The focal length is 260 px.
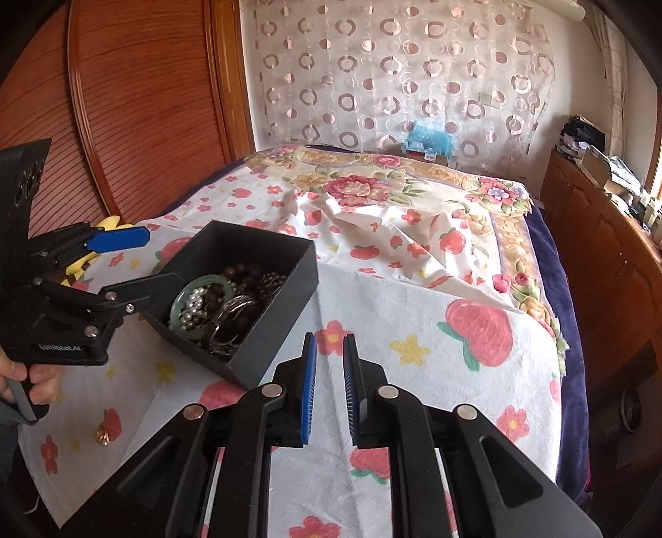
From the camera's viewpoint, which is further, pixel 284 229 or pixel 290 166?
pixel 290 166

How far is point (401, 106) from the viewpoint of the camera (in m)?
1.49

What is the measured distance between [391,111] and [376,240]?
1447 millimetres

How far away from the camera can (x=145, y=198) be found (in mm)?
790

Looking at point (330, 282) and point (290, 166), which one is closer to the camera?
point (330, 282)

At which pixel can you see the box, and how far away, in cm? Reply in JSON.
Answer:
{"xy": [284, 315], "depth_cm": 20.0}

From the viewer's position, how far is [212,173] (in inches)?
43.84

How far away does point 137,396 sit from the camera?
6.69 inches

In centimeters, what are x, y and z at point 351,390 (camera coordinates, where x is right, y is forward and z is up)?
(0.8, 8.2, -3.9)

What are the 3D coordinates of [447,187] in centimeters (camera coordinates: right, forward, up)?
(51.4, 98.3, 40.2)

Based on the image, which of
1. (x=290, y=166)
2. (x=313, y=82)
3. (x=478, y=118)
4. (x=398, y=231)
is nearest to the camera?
(x=398, y=231)

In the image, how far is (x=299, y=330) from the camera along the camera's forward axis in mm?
222

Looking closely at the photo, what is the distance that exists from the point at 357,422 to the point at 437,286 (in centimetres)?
41.4

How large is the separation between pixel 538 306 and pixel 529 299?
1.39 inches

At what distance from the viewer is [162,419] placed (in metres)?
0.16

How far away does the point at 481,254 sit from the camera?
671 mm

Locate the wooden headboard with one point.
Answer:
(125, 104)

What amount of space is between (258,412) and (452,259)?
586 mm

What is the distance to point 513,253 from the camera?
0.69 metres
